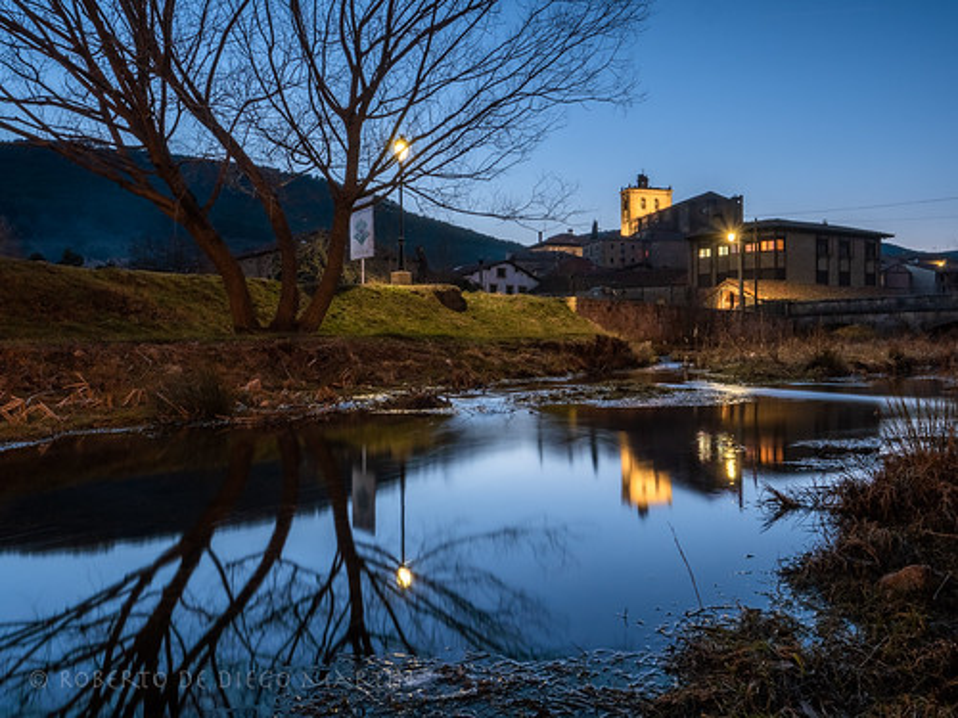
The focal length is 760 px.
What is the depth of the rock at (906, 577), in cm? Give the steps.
Endpoints: (879, 582), (934, 576)
Physical size ~ 25.8 cm
Size in pixels = sqrt((934 - 879)**2 + (582 - 576)**2) = 55 px
Depth = focal length * physical size / size in pixels = 760 * 25.8 / 55 = 356.5 cm
